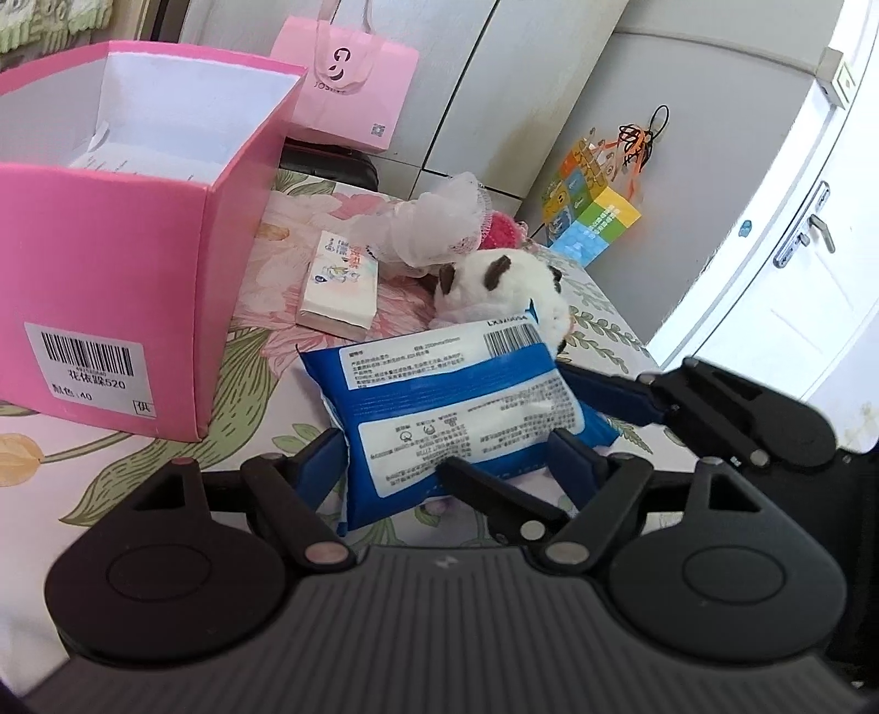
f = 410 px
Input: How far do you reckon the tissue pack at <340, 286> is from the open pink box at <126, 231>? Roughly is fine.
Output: About 15 cm.
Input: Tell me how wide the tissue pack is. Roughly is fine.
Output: About 4 cm.
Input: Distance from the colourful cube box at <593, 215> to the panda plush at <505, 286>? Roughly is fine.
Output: About 66 cm.
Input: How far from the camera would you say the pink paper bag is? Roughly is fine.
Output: About 73 cm.
